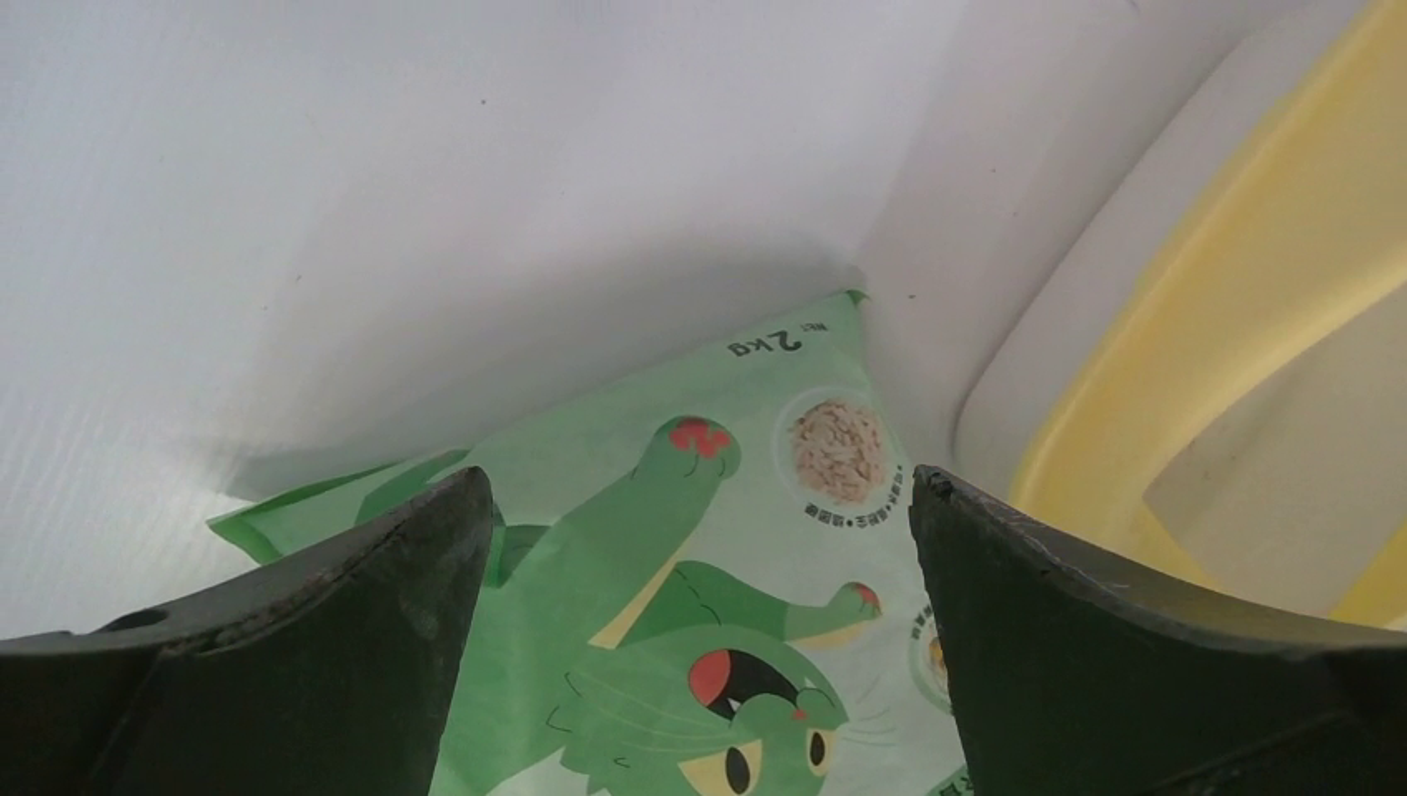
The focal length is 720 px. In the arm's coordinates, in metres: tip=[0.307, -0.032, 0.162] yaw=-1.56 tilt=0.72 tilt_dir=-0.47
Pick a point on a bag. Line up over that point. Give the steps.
Bag: pixel (696, 581)
Spot straight below the gripper: (604, 396)
Error right in the picture ~ 0.015 m
Error up in the picture ~ -0.047 m
Picture right, in the arm's axes = (cos(yaw), sin(yaw)) = (cos(-1.56), sin(-1.56)) = (0.011, -1.000)
Picture up, in the arm's axes = (-sin(yaw), cos(yaw)) = (1.000, 0.011)
Move = error right * picture right + error up * picture up = 0.015 * (0.011, -1.000) + (-0.047) * (1.000, 0.011) = (-0.047, -0.016) m
Goal = tip + move = (0.307, -0.032) + (-0.047, -0.016) = (0.260, -0.048) m
Length of the move = sqrt((-0.047)**2 + (-0.016)**2) = 0.050 m
Already lined up (within 0.02 m)? 0.050 >= 0.02, so no
